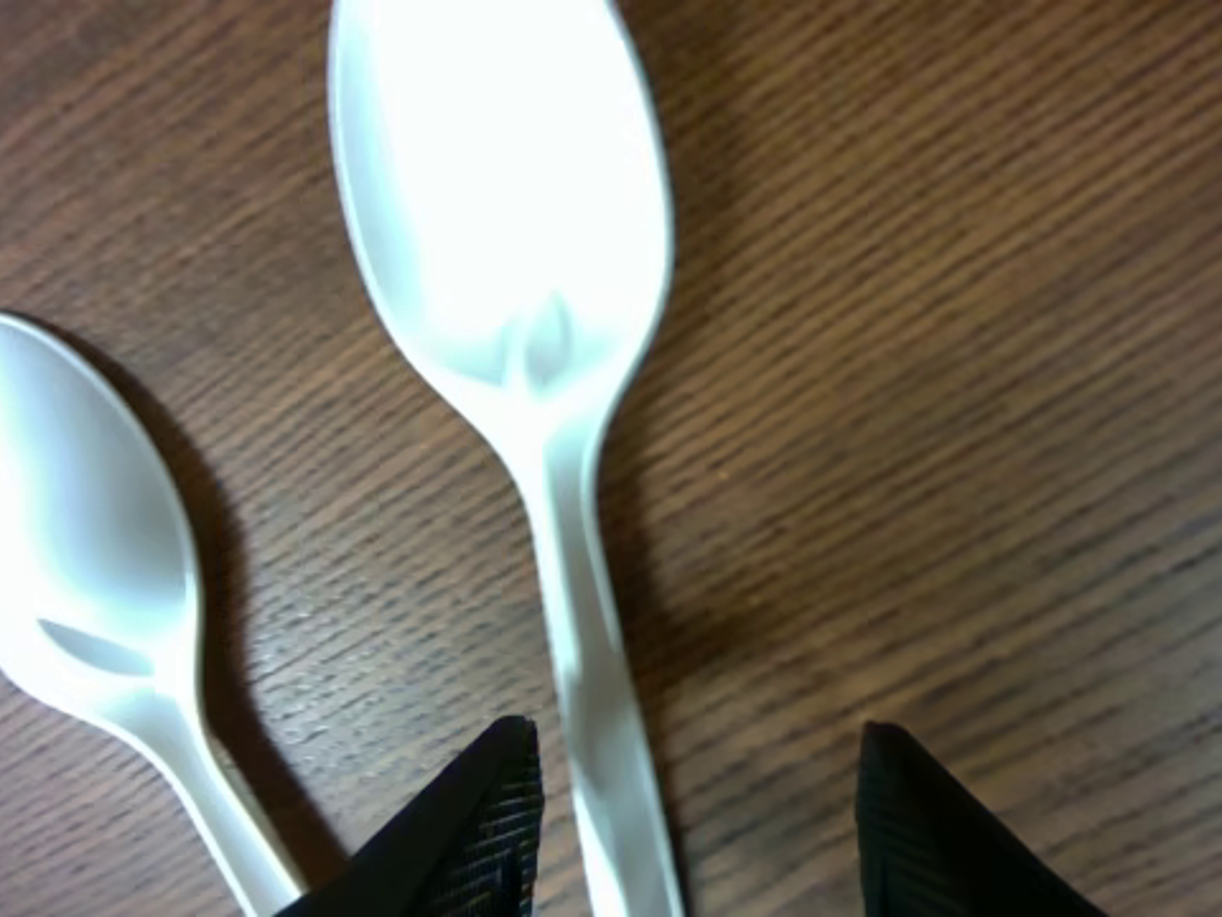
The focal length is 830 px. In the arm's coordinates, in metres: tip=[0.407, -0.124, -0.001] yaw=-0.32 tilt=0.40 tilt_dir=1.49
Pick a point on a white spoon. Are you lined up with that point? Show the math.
White spoon: pixel (52, 497)
Going straight down, the gripper lands at: (704, 726)
Error right in the picture ~ -0.088 m
Error up in the picture ~ 0.028 m
Picture right, in the arm's axes = (cos(yaw), sin(yaw)) = (cos(-0.32), sin(-0.32)) = (0.949, -0.315)
Picture up, in the arm's axes = (-sin(yaw), cos(yaw)) = (0.315, 0.949)
Move = error right * picture right + error up * picture up = -0.088 * (0.949, -0.315) + 0.028 * (0.315, 0.949) = (-0.075, 0.054) m
New position = tip + move = (0.407, -0.124) + (-0.075, 0.054) = (0.332, -0.070) m
Length of the move = sqrt((-0.075)**2 + 0.054**2) = 0.092 m
Lined up (within 0.02 m)? 0.092 >= 0.02, so no
